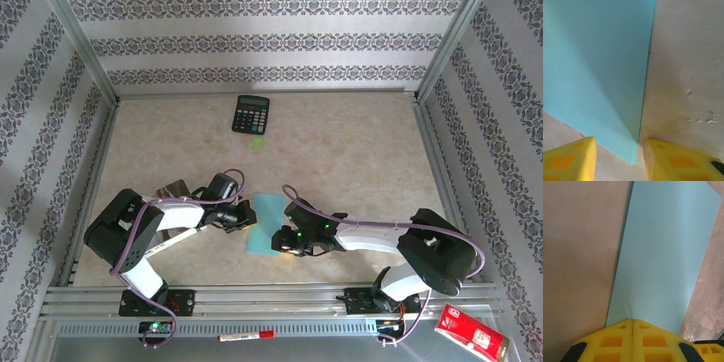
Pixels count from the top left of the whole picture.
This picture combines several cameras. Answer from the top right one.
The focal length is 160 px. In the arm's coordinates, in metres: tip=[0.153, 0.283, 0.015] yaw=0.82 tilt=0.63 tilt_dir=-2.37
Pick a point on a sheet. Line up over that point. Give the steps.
Sheet: at (591, 56)
Where the gripper would land: (628, 137)
Error right in the image ≈ -0.025 m
Error up in the image ≈ 0.046 m
Image right, in the arm's axes = (cos(yaw), sin(yaw)) = (cos(0.82), sin(0.82)) = (0.682, 0.731)
Image up, in the arm's axes = (-sin(yaw), cos(yaw)) = (-0.731, 0.682)
Move = error right * image right + error up * image up = -0.025 * (0.682, 0.731) + 0.046 * (-0.731, 0.682) = (-0.051, 0.013) m
New position = tip + move = (0.153, 0.283) + (-0.051, 0.013) = (0.102, 0.296) m
Distance to move = sqrt((-0.051)^2 + 0.013^2) = 0.053 m
Already lined up (within 0.02 m)? 0.053 >= 0.02, so no
